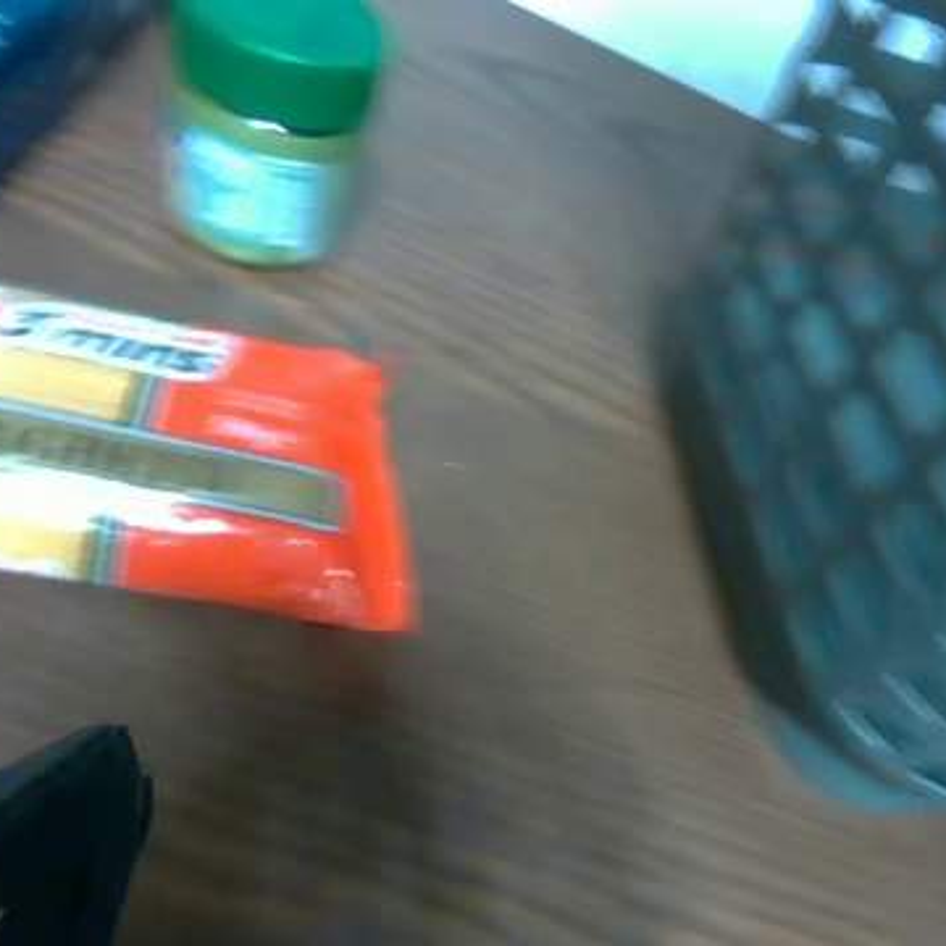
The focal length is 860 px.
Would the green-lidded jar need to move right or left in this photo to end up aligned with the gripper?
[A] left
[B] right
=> B
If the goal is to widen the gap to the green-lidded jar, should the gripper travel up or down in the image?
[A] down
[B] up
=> A
